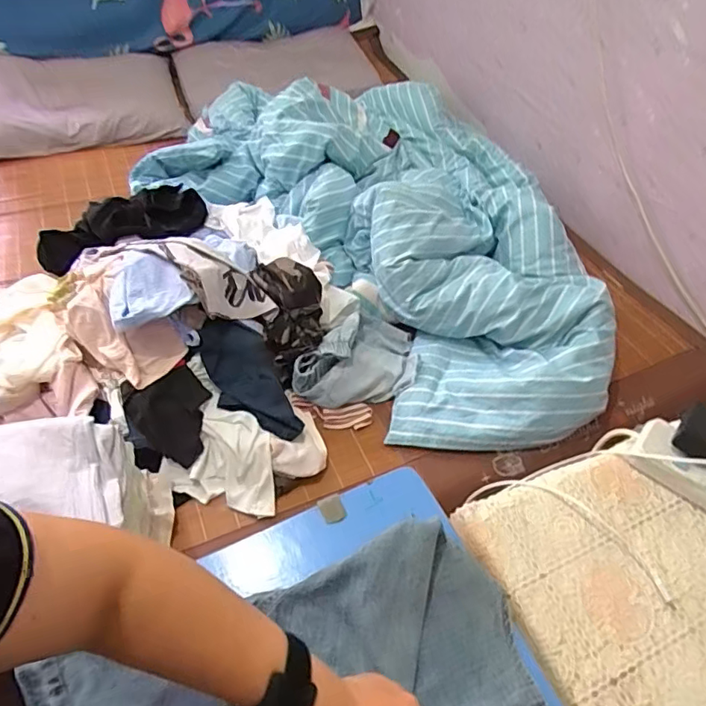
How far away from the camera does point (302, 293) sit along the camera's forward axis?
1072 mm

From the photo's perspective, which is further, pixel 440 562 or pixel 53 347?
pixel 53 347

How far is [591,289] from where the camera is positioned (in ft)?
3.502

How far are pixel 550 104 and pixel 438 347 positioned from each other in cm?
82.7

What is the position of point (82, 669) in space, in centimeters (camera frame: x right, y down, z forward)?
(-24.6, 28.9, 46.9)

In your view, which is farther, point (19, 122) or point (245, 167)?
point (19, 122)

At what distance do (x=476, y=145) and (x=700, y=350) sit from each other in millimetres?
780

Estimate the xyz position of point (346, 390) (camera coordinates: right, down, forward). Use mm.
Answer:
(-13, 78, 1064)

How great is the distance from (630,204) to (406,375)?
72.6 cm

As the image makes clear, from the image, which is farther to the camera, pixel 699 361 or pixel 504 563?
pixel 699 361

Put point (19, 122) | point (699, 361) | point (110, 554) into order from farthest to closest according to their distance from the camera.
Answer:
1. point (19, 122)
2. point (699, 361)
3. point (110, 554)

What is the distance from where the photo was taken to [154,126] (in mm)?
1789

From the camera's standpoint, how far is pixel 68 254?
1.292 m

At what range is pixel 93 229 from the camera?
130.2cm

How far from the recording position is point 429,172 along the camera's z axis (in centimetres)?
140.6

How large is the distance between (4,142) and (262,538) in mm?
1789

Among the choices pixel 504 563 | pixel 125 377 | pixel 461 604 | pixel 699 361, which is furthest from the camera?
pixel 699 361

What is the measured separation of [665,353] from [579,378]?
0.352 meters

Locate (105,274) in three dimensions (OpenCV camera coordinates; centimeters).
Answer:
(-47.7, -15.1, 101.4)

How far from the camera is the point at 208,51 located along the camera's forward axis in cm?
201.2

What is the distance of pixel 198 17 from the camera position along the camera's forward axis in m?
1.903

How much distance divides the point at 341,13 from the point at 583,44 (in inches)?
48.01

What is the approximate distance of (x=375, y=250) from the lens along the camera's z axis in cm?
113.4
